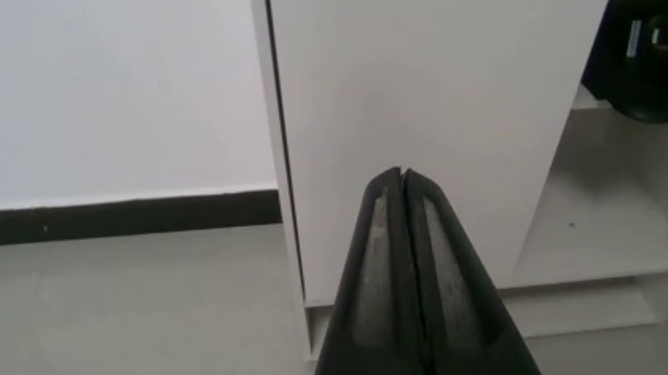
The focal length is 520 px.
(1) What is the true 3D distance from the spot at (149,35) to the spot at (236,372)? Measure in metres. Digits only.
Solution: 0.406
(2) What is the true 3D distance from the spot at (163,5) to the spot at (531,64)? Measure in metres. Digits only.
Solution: 0.395
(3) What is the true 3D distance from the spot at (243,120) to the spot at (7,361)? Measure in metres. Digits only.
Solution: 0.420
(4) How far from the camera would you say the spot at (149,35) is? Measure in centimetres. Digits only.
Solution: 58.9
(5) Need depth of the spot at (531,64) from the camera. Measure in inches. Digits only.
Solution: 14.5
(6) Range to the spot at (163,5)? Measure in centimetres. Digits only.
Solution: 56.9
